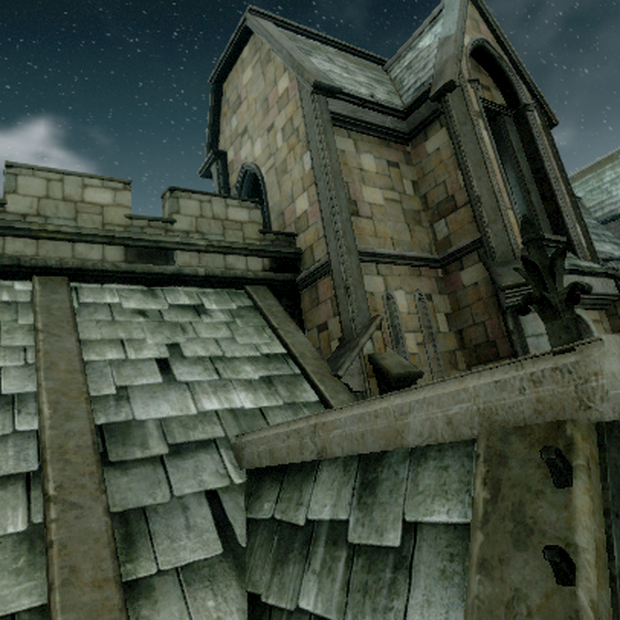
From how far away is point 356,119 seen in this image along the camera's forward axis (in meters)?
11.5

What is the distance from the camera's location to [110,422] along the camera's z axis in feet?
21.7

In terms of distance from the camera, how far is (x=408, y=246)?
1142 centimetres

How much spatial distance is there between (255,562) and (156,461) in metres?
1.81

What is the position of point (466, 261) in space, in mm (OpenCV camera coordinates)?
(3617, -1148, 11121)

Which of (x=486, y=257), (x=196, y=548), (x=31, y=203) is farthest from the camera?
(x=486, y=257)

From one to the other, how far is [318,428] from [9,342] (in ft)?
16.6

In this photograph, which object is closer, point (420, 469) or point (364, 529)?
point (420, 469)

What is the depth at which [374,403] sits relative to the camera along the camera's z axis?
4.49 m

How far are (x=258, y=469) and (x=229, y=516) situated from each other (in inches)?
24.4

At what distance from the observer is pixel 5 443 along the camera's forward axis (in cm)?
587

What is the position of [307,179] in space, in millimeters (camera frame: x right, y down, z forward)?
(-45, -3213, 11656)

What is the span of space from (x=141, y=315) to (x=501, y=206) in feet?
25.3

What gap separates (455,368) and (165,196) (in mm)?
7526

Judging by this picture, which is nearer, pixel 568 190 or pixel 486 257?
pixel 486 257

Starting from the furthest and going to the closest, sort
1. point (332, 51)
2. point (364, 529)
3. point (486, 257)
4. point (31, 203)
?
point (332, 51)
point (486, 257)
point (31, 203)
point (364, 529)

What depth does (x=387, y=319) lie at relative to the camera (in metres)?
10.3

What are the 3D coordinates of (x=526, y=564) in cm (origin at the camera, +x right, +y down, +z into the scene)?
(116, 135, 271)

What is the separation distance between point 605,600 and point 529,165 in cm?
1271

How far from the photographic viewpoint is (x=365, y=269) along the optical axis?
10467 mm

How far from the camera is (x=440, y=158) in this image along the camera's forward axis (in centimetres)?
1176

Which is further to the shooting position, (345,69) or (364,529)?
(345,69)

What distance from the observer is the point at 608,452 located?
8.93 feet
